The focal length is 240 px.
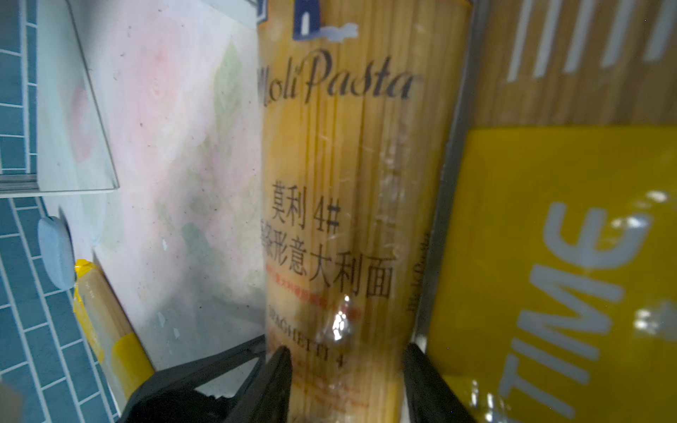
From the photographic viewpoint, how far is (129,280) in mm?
320

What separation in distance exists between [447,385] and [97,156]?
43.3cm

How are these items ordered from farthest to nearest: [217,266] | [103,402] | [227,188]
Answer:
[103,402]
[217,266]
[227,188]

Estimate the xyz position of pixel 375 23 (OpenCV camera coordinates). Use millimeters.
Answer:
(8, -46, 60)

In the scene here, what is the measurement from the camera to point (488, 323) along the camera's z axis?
7.1cm

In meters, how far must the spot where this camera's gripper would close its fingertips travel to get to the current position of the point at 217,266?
0.139

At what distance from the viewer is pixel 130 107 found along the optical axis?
0.226 metres

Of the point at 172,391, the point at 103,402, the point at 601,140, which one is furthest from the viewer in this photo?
the point at 103,402

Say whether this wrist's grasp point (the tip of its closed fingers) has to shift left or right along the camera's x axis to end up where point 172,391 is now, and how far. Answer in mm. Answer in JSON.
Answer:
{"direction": "left", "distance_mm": 86}

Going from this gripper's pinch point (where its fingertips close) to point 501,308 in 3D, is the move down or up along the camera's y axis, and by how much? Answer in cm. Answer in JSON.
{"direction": "up", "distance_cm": 2.7}

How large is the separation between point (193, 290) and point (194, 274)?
0.018 metres

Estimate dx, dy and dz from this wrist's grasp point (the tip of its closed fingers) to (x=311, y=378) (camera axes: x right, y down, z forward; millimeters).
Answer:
(-11, 5, -4)

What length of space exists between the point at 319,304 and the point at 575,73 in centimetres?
8.7

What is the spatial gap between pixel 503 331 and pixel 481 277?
1.5cm

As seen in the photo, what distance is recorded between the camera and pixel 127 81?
0.220 metres

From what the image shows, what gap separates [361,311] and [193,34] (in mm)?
192

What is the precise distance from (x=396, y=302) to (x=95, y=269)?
514 millimetres

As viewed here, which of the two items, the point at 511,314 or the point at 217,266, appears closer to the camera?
the point at 511,314

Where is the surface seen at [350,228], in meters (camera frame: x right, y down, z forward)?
(0.002, 0.002, 0.073)

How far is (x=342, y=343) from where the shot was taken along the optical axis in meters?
0.083

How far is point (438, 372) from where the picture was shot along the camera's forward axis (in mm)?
83

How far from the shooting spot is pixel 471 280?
0.073 meters

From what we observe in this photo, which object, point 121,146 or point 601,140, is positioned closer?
point 601,140

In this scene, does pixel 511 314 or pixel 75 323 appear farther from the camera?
pixel 75 323

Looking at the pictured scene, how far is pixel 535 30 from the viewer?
5.6cm

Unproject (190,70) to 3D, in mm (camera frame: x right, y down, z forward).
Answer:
(-106, -97, 164)

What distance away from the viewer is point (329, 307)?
0.266 ft
